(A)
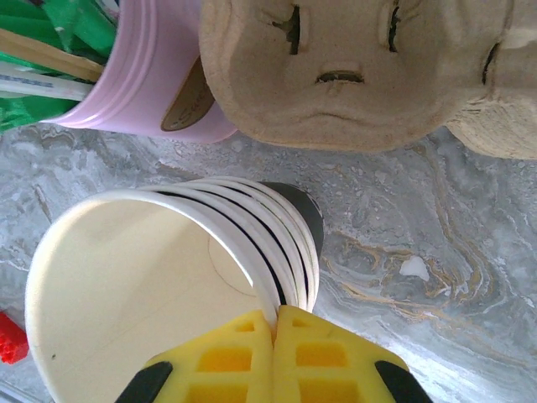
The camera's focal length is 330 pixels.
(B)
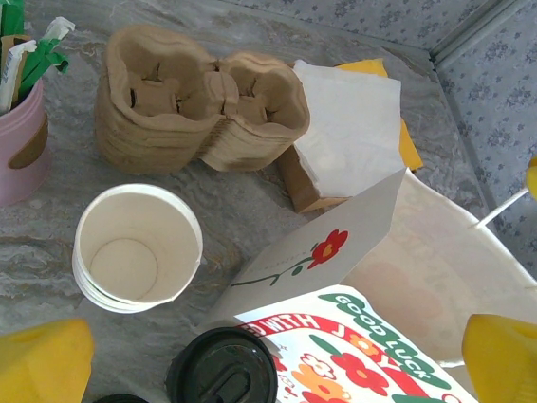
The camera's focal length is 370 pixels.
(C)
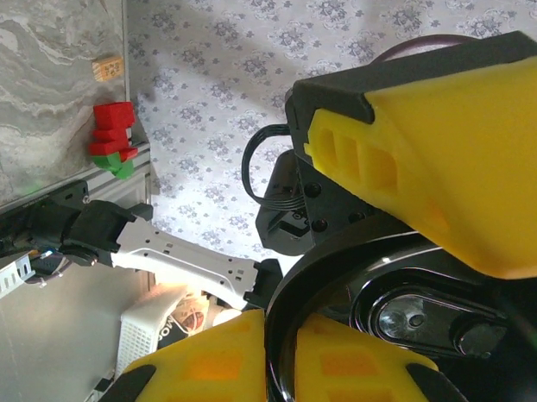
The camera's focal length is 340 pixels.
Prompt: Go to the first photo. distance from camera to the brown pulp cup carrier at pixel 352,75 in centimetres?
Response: 15.3

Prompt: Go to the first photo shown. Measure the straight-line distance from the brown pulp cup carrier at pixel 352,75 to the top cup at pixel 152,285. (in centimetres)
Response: 13.4

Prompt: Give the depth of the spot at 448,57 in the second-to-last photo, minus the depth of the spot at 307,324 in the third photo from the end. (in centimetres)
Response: 78.4

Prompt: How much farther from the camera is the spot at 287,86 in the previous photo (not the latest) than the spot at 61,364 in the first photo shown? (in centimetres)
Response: 32.0

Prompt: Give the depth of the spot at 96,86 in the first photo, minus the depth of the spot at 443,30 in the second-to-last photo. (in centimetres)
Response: -67.5

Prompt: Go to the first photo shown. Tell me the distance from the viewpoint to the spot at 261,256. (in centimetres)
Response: 9.2

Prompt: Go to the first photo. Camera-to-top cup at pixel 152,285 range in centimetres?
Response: 14.8

